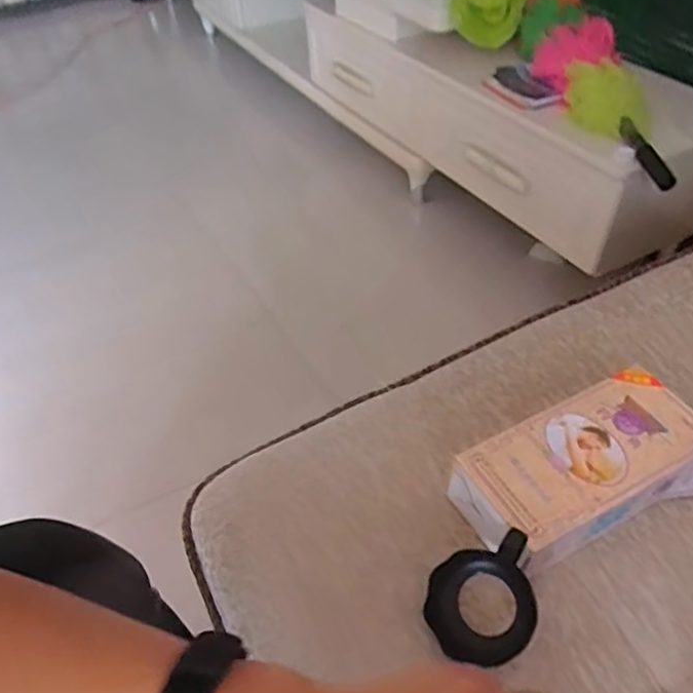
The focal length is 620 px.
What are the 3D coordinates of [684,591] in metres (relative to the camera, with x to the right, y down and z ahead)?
(0.257, 0.188, 0.466)

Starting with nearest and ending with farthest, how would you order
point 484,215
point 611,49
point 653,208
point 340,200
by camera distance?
1. point 653,208
2. point 611,49
3. point 484,215
4. point 340,200

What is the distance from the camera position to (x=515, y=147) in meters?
1.179

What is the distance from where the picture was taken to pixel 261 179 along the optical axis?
66.11 inches

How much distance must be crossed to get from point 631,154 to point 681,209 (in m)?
0.170

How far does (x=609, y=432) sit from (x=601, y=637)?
0.154 meters

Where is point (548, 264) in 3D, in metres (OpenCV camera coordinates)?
(0.456, -0.182, 1.430)

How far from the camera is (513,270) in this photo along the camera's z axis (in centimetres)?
148.7

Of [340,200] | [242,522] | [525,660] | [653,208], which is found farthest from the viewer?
[340,200]

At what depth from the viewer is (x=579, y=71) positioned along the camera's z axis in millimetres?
1081

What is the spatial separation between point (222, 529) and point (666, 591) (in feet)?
1.161

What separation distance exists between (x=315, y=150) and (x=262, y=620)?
4.559 feet

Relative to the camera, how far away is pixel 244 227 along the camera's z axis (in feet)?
5.813

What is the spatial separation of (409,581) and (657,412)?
0.243m

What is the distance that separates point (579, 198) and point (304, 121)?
2.512ft

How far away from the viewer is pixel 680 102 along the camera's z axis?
1019 millimetres

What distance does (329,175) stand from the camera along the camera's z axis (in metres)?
1.644

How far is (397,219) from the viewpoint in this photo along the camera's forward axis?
1.639m

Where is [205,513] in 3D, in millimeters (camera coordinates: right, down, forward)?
(-124, 147, 526)

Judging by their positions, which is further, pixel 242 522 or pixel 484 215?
pixel 484 215

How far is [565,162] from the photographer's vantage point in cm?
112.9

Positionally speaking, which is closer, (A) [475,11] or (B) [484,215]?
(A) [475,11]

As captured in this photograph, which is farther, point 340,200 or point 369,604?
point 340,200
